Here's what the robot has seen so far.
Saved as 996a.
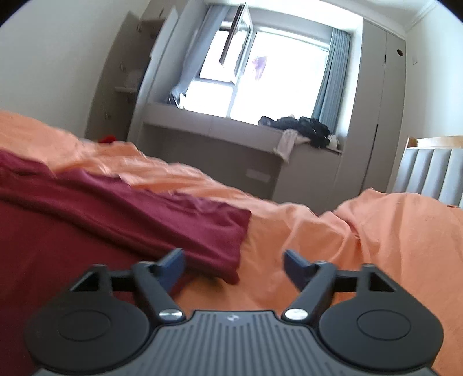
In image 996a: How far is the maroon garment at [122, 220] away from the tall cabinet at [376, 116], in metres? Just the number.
2.06

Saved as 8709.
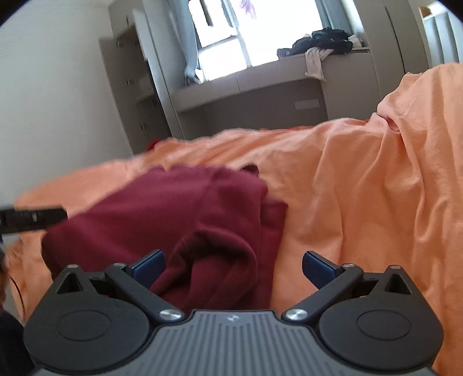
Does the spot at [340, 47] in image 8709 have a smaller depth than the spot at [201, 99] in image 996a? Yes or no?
Yes.

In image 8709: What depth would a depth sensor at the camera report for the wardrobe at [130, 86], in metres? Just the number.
1.97

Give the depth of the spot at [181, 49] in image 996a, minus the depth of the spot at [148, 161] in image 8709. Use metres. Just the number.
1.12

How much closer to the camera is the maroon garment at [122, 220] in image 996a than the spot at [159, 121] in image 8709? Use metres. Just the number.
2.21

